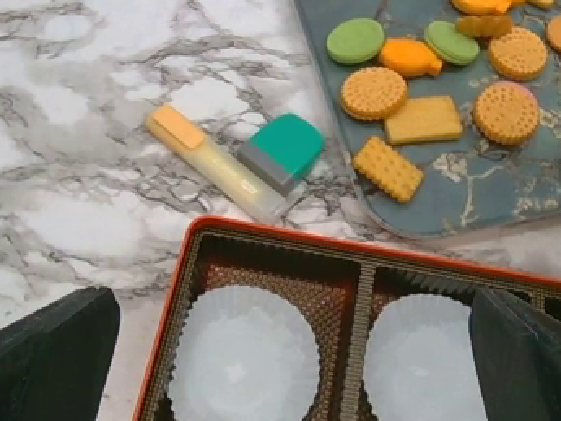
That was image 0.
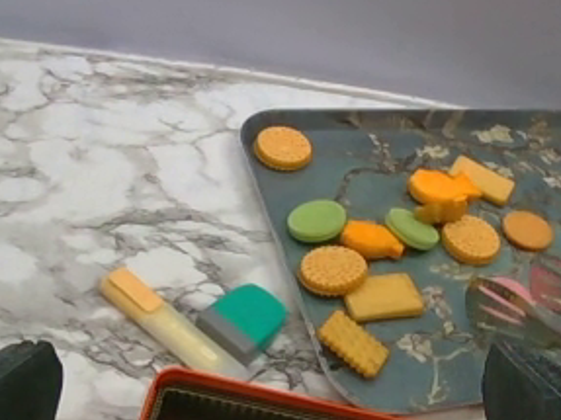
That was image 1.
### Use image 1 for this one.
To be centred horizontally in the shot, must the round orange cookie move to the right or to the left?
left

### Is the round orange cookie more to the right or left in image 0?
right

